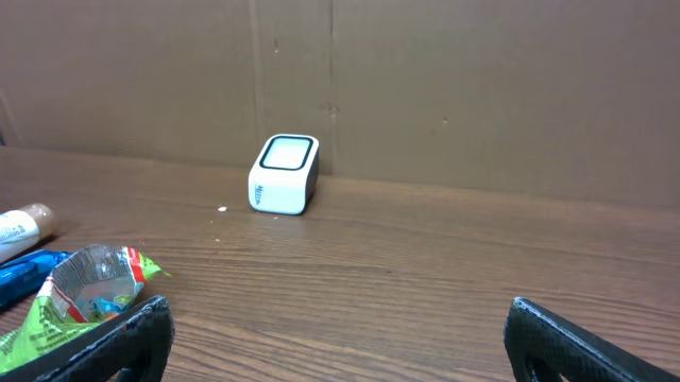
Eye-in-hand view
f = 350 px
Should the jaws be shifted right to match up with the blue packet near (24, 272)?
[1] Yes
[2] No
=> [2]
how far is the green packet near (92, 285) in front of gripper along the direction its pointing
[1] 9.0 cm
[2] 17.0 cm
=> [2]
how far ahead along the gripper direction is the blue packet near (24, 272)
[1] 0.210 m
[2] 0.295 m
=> [1]
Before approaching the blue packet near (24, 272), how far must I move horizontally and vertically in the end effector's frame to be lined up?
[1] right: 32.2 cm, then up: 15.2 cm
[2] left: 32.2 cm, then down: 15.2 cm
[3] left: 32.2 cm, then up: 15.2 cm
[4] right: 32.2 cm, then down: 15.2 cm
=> [2]
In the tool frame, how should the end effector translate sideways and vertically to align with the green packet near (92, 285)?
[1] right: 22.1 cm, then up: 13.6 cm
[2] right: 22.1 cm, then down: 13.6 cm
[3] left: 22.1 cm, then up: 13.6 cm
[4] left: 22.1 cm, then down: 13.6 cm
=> [4]
